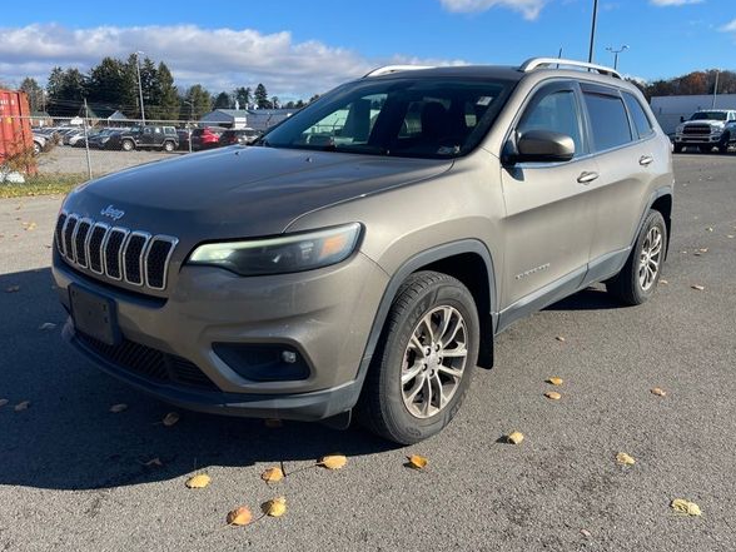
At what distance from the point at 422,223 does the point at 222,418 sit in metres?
1.56

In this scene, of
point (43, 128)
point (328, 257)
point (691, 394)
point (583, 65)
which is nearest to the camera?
point (328, 257)

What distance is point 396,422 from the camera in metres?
3.02

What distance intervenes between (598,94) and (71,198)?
3.62 meters

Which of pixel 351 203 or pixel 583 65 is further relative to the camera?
pixel 583 65

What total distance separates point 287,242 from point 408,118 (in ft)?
5.51

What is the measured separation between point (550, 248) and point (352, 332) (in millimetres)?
1730

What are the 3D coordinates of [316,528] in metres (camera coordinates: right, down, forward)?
(-0.21, 1.02, 2.60)

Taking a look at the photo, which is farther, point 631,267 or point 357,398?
point 631,267

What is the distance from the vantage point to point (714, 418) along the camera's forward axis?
3.58 m

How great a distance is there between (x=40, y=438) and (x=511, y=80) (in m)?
3.26

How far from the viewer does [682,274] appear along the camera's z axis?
22.3ft

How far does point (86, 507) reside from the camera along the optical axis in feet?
8.90

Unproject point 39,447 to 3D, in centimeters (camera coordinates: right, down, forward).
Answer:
(-162, 85, 315)

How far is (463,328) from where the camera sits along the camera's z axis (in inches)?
130

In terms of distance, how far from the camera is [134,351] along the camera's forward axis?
2.88 meters

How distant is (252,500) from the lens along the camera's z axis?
2783 millimetres

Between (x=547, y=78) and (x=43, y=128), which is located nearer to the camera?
(x=547, y=78)

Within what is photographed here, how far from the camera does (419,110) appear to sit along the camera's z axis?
386cm

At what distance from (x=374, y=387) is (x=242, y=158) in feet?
5.18

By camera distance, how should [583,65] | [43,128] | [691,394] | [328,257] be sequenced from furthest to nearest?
[43,128]
[583,65]
[691,394]
[328,257]

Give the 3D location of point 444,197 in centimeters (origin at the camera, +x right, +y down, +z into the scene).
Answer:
(36, -37, 303)

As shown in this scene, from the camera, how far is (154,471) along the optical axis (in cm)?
298
